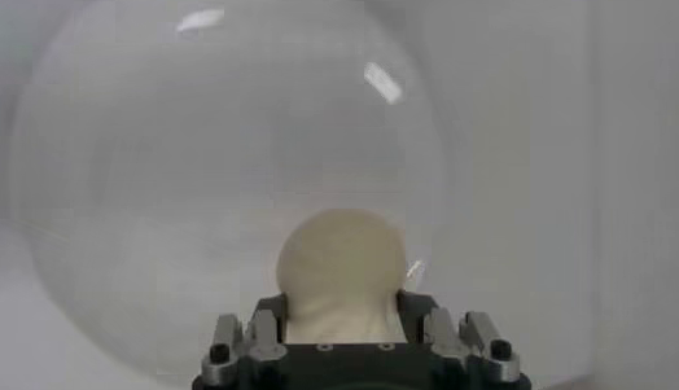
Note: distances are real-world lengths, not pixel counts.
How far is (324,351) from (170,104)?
0.225 m

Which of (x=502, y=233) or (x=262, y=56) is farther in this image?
(x=502, y=233)

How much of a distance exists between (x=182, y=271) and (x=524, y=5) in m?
0.389

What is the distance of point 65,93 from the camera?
0.271 metres

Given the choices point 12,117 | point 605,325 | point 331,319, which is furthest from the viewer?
point 605,325

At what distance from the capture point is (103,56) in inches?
10.98

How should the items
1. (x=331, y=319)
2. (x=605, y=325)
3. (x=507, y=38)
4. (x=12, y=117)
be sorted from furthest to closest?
(x=605, y=325) > (x=507, y=38) > (x=12, y=117) > (x=331, y=319)

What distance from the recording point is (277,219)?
0.337 metres

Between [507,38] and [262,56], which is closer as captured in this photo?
[262,56]

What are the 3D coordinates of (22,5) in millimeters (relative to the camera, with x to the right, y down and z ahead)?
(-210, -125, 276)

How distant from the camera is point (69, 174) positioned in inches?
11.02

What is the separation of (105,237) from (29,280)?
0.058m

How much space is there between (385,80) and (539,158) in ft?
0.625

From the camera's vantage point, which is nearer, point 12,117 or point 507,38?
point 12,117

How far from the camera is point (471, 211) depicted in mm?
406

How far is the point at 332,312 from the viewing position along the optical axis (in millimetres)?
217

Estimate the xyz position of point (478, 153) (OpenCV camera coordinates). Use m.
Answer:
(0.130, -0.038, 0.405)

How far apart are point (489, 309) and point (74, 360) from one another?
36.0cm

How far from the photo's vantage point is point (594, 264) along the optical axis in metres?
0.467

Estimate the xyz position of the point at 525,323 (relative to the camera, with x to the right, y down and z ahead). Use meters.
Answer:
(0.191, 0.132, 0.439)

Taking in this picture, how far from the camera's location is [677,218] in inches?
15.34

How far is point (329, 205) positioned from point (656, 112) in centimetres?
31.4

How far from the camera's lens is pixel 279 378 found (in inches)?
5.58
